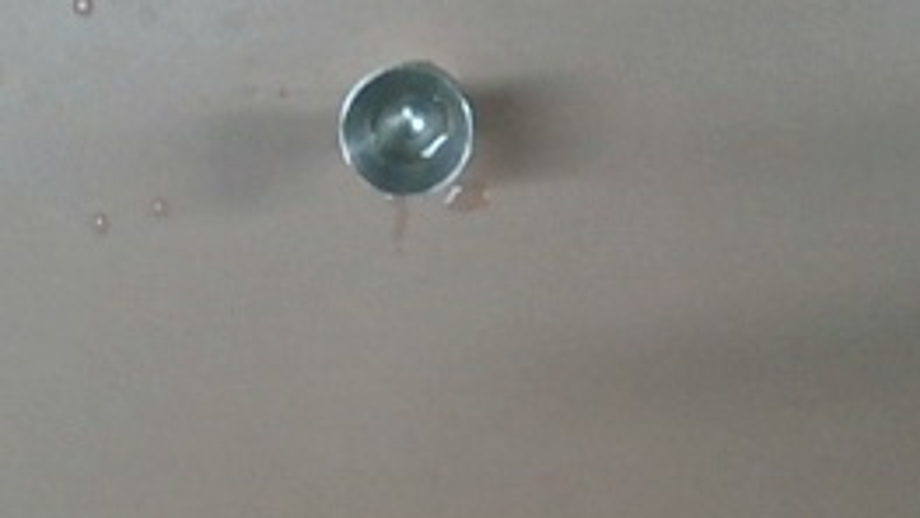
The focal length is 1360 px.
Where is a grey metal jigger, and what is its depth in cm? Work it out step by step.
Position in the image: (404, 124)
Endpoints: (341, 129), (473, 129)
Size in pixels = 473 − 341 = 132 px
Actual size ≈ 4.8 cm
Distance from the camera = focal length × actual size ÷ size in pixels = 1360 × 4.8 ÷ 132 = 49.5 cm
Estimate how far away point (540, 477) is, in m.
0.638
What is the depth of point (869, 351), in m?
0.619
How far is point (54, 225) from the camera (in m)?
0.620
